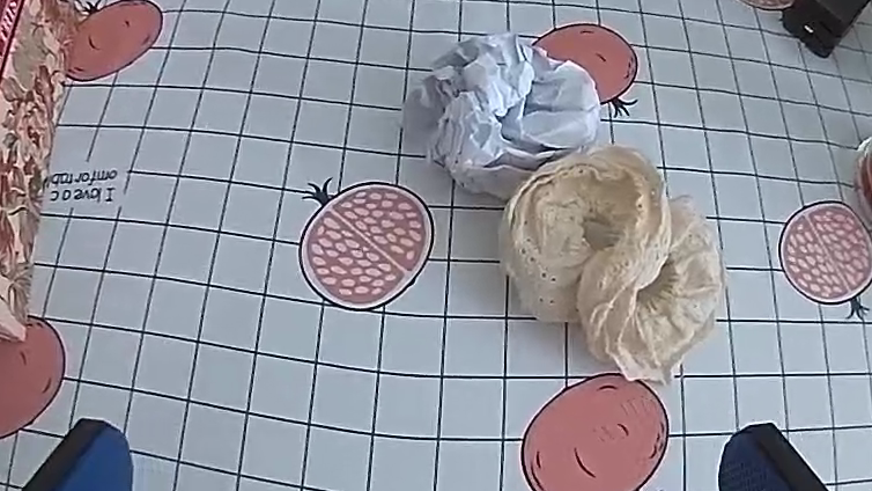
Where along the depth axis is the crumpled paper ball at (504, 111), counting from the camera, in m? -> The crumpled paper ball at (504, 111) sits about 0.325 m away.
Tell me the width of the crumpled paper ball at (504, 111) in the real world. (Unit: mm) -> My estimate is 91 mm.
